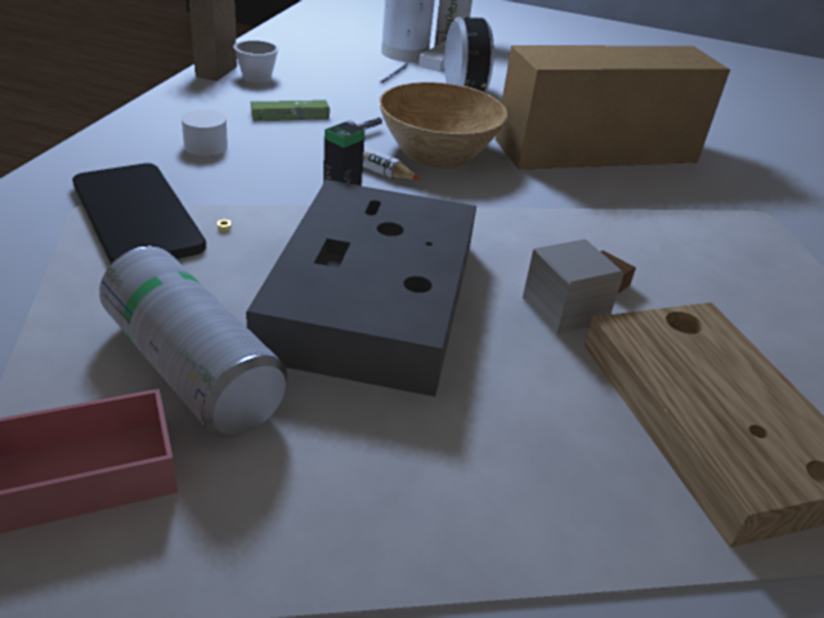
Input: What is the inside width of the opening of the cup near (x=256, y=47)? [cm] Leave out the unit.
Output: 4.3
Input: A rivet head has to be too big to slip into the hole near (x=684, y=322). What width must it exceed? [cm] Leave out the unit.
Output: 2.4
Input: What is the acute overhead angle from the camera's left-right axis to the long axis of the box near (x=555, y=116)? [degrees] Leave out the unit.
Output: 15
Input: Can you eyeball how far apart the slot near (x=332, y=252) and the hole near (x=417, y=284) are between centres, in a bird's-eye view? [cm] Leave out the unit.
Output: 6.4
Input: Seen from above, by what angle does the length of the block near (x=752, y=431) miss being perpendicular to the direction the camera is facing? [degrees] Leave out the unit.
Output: 73
